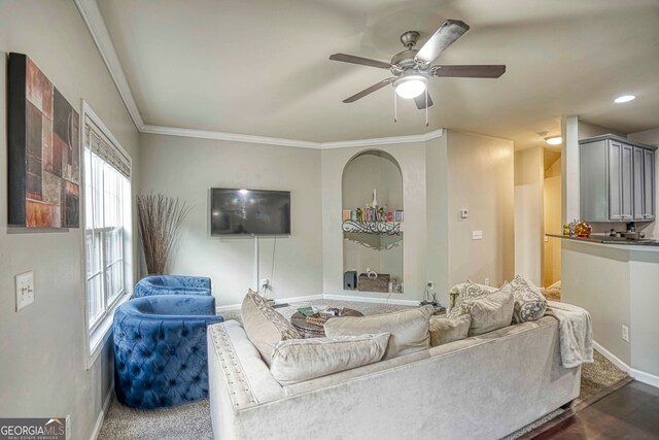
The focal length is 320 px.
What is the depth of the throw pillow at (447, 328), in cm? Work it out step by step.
Opposite edges: (428, 330), (468, 330)
Real size ≈ 22.4 cm
Size in pixels = 468 - 428 = 40 px
Depth = focal length · real size / size in pixels = 320 · 22.4 / 40 = 179.2 cm
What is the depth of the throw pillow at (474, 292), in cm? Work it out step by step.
Opposite edges: (449, 315), (491, 286)
Real size ≈ 39.6 cm
Size in pixels = √((491 - 449)² + (315 - 286)²) = 51 px
Depth = focal length · real size / size in pixels = 320 · 39.6 / 51 = 248.5 cm
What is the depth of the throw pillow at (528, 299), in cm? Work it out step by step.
Opposite edges: (518, 275), (531, 321)
Real size ≈ 30.7 cm
Size in pixels = √((531 - 518)² + (321 - 275)²) = 48 px
Depth = focal length · real size / size in pixels = 320 · 30.7 / 48 = 204.7 cm
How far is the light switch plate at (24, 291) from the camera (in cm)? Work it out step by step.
Opposite edges: (24, 272), (25, 307)
Real size ≈ 12.5 cm
Size in pixels = √((25 - 24)² + (307 - 272)²) = 35 px
Depth = focal length · real size / size in pixels = 320 · 12.5 / 35 = 114.3 cm
